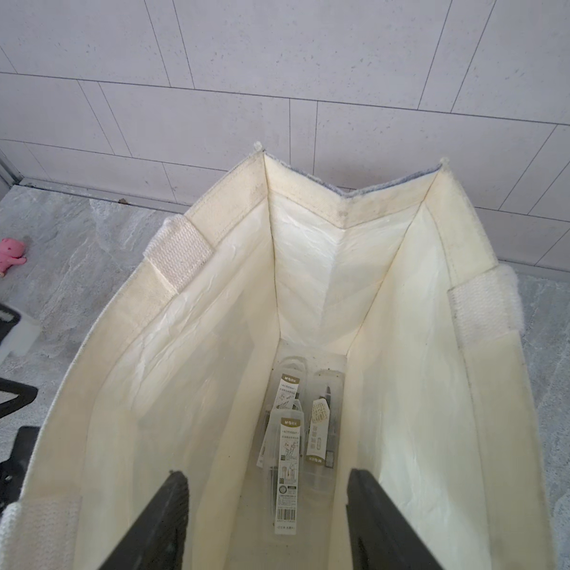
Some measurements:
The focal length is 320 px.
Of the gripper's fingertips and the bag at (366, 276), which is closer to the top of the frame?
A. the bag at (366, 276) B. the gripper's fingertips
A.

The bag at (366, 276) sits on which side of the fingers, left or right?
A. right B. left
A.

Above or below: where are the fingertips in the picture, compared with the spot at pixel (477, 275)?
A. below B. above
A.

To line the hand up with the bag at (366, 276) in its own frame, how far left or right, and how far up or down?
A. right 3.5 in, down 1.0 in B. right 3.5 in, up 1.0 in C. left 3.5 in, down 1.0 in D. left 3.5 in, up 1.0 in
A.

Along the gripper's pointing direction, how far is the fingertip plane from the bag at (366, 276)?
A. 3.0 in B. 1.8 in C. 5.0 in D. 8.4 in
D.

